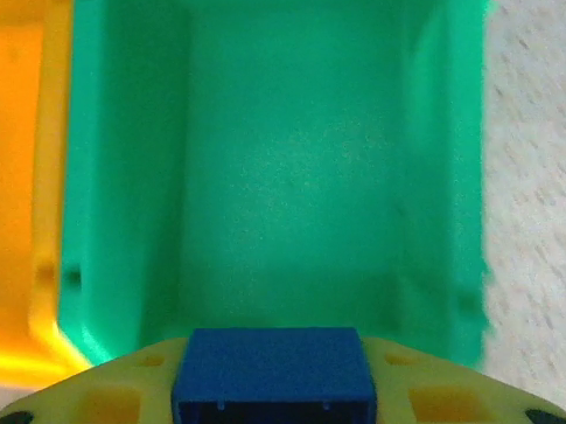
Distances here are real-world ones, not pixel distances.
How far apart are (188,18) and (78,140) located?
3.77 inches

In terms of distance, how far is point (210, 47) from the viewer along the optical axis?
206mm

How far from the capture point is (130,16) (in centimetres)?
15.0

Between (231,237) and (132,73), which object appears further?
(231,237)

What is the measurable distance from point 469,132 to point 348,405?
0.271 ft

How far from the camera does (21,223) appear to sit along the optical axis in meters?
0.219

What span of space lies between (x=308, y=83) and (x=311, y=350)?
0.147 meters

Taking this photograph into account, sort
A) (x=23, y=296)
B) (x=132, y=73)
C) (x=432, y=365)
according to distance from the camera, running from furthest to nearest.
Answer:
(x=23, y=296) > (x=132, y=73) > (x=432, y=365)

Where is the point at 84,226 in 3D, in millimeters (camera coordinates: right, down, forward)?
(-59, 4, 134)

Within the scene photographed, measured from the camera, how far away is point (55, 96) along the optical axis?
0.137 metres

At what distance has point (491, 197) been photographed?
19.4 cm

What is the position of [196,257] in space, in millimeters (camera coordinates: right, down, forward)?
(-39, 21, 207)

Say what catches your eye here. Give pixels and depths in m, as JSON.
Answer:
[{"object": "blue brick", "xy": [275, 389], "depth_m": 0.069}]

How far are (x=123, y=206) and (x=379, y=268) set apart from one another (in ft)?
0.355

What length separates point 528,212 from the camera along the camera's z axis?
7.56 inches

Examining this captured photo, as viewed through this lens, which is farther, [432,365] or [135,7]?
[135,7]

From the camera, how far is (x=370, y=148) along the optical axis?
19.7 centimetres

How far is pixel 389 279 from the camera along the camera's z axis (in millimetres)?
196
